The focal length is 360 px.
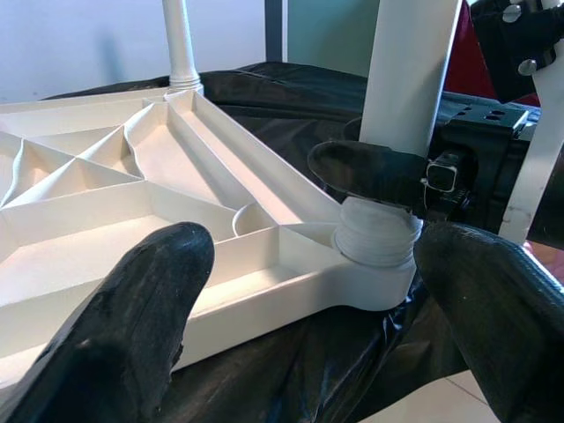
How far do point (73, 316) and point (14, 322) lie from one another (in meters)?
0.140

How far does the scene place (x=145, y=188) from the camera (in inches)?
11.16

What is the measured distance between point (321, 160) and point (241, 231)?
3.41 inches

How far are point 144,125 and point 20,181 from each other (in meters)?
0.159

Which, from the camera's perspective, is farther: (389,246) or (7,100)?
(7,100)

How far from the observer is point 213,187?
31.3 centimetres

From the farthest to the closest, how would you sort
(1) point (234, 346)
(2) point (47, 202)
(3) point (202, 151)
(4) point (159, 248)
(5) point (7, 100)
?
(5) point (7, 100), (3) point (202, 151), (2) point (47, 202), (1) point (234, 346), (4) point (159, 248)

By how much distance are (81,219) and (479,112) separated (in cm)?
26.0

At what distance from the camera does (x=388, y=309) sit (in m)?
0.216

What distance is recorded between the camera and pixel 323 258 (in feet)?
0.717

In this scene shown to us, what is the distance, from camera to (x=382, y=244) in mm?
198

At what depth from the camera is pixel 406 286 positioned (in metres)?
0.214

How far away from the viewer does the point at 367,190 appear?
174 millimetres

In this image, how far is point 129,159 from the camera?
0.351 metres

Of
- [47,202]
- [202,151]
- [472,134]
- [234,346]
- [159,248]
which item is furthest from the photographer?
[202,151]

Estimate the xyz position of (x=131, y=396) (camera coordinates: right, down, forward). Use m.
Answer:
(-0.027, 0.033, 0.062)

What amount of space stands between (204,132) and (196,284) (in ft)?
1.210

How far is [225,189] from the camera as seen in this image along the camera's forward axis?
30.1cm

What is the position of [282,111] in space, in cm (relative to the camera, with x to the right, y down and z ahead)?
(-0.6, -13.7, 51.0)

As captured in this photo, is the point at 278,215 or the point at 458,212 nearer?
the point at 458,212

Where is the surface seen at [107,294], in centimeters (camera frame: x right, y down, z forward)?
(-3.2, 1.5, 6.3)

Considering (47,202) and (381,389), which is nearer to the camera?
(381,389)

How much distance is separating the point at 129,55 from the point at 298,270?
0.626 metres
